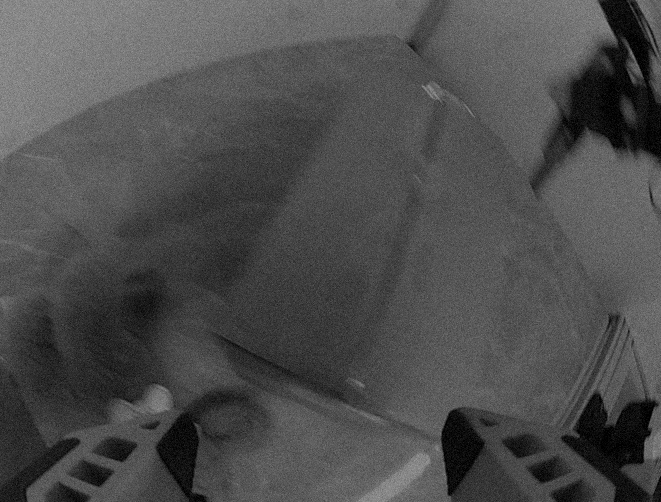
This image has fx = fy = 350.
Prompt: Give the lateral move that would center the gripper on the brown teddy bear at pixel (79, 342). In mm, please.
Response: 146 left

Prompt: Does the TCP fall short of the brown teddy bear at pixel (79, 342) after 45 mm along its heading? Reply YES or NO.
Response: YES

